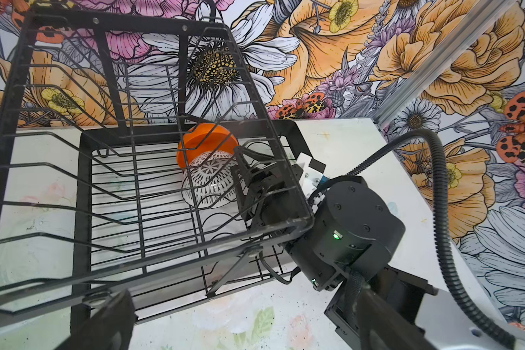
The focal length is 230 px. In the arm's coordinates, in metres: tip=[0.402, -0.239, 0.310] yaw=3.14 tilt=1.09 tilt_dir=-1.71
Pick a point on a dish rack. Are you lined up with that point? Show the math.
Dish rack: pixel (103, 234)
Spot straight below the gripper: (193, 333)
Error right in the picture: about -0.157 m
Error up in the picture: about 0.126 m
Picture right, in the arm's axes = (cos(yaw), sin(yaw)) = (cos(3.14), sin(3.14)) = (-1.000, 0.002)
Picture up, in the arm's axes = (-sin(yaw), cos(yaw)) = (-0.002, -1.000)
Move = error right * picture right + error up * picture up = -0.157 * (-1.000, 0.002) + 0.126 * (-0.002, -1.000) = (0.157, -0.126) m
Target = tip + move = (0.402, -0.239) + (0.157, -0.126) = (0.559, -0.365) m
Length of the move = sqrt(0.157^2 + (-0.126)^2) = 0.201 m
Lined up (within 0.02 m)? 0.201 >= 0.02, so no
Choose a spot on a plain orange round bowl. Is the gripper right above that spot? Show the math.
Plain orange round bowl: pixel (192, 138)
Spot straight below the gripper: (193, 333)
Error right in the picture: about -0.038 m
Error up in the picture: about 0.244 m
Picture right, in the arm's axes = (cos(yaw), sin(yaw)) = (cos(3.14), sin(3.14)) = (-1.000, 0.002)
Picture up, in the arm's axes = (-sin(yaw), cos(yaw)) = (-0.002, -1.000)
Move = error right * picture right + error up * picture up = -0.038 * (-1.000, 0.002) + 0.244 * (-0.002, -1.000) = (0.038, -0.244) m
Target = tip + move = (0.402, -0.239) + (0.038, -0.244) = (0.440, -0.483) m
Length of the move = sqrt(0.038^2 + (-0.244)^2) = 0.247 m
Lined up (within 0.02 m)? 0.247 >= 0.02, so no
